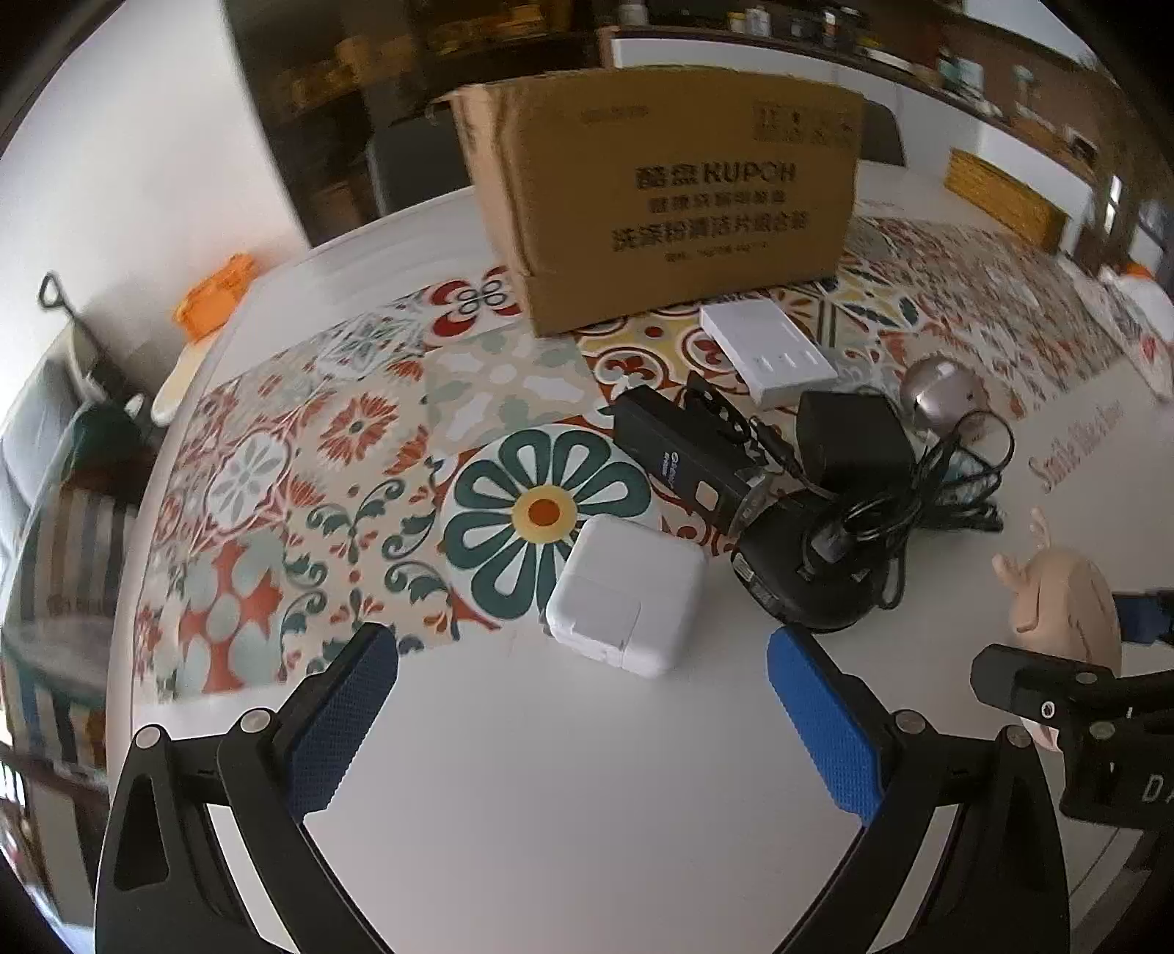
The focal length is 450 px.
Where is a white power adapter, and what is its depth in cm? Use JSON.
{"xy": [621, 604], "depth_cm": 13.3}
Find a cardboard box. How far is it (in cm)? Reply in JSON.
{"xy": [629, 190], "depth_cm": 18.8}
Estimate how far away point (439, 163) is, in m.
0.657
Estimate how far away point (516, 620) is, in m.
0.164
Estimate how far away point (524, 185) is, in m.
0.173
